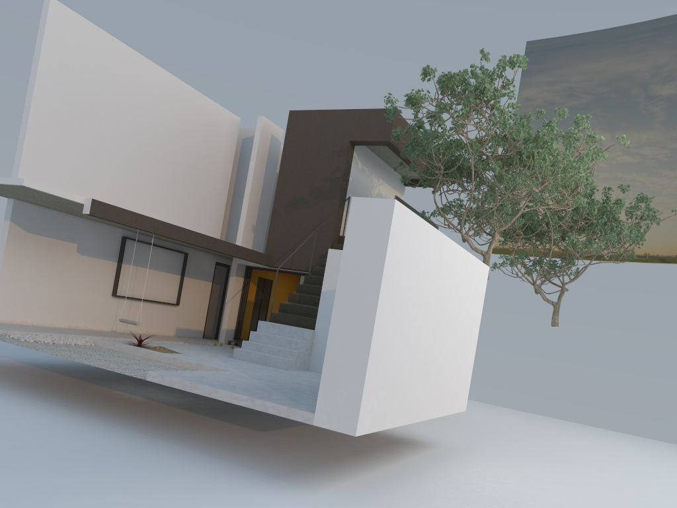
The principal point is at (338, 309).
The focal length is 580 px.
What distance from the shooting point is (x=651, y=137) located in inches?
811

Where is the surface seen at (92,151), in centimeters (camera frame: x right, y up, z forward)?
(-481, 308, 1143)

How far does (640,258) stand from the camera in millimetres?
20305

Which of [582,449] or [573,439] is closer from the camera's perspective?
[582,449]

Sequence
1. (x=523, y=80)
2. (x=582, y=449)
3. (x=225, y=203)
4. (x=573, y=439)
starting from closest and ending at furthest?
(x=582, y=449)
(x=573, y=439)
(x=225, y=203)
(x=523, y=80)

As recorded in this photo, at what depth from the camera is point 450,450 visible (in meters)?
9.30

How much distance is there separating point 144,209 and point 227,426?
6.52 m

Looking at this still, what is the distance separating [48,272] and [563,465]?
9.80 metres

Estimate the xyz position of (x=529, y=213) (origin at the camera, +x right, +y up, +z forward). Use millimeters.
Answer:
(5199, 2594, 15910)

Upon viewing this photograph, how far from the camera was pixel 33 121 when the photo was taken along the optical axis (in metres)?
10.3

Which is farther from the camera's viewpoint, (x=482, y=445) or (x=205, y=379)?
(x=482, y=445)

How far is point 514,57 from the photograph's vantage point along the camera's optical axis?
9134 mm

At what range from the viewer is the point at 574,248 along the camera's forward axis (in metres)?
16.1

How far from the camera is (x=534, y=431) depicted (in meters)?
13.3

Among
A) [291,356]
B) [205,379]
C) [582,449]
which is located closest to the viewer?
[205,379]

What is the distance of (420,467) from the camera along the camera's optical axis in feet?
25.3

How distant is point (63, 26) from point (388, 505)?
10.1 meters

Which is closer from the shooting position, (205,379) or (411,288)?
(411,288)

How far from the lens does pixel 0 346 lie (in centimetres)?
1241

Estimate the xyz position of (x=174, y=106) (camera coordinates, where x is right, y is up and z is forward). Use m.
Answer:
(-3.68, 4.57, 13.13)

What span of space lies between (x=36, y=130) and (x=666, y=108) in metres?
19.9

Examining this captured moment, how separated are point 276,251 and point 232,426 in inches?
245

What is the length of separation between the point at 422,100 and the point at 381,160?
5.51m
